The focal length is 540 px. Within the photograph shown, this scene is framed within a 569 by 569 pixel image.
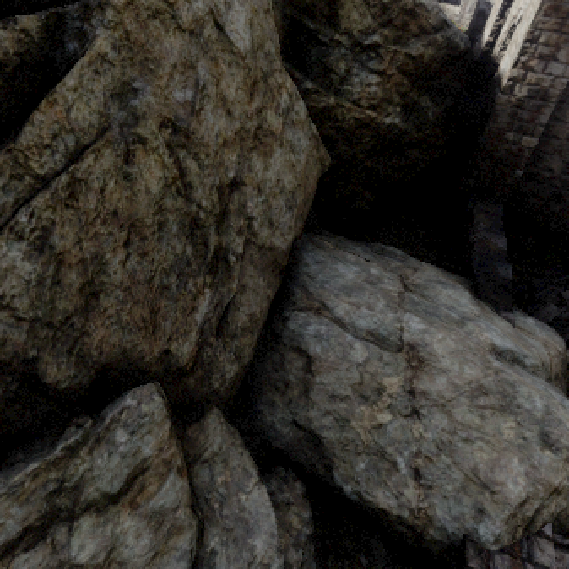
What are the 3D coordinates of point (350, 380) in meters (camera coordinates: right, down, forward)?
(1.09, 1.60, 10.20)

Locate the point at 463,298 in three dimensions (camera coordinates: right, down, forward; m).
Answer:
(3.71, 0.16, 12.19)

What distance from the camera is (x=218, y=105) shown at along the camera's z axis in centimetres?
866

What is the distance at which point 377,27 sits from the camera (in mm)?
12503

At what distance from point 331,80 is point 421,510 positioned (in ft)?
28.9

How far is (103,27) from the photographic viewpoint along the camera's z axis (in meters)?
6.72

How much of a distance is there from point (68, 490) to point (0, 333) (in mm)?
1866

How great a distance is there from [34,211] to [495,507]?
308 inches

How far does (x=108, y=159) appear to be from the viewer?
22.5 ft

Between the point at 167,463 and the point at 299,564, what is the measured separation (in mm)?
2585

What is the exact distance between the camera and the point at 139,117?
725 cm

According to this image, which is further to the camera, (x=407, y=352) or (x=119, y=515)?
(x=407, y=352)

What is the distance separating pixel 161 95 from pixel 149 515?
5.55 m

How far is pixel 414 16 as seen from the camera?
12.6 m

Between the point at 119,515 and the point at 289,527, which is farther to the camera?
the point at 289,527

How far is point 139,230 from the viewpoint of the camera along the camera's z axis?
7.36 metres

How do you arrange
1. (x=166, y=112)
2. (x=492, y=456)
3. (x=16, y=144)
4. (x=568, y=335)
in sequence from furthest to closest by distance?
(x=568, y=335) > (x=492, y=456) > (x=166, y=112) > (x=16, y=144)

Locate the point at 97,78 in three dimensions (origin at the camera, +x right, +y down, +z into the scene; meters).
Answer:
(-2.54, -2.77, 6.70)

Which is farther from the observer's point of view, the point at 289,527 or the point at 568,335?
the point at 568,335

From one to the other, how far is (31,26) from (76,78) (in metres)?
1.09

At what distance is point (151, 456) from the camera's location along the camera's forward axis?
7.05m

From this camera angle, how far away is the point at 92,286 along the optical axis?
673 centimetres

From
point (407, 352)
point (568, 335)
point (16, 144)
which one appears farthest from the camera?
point (568, 335)
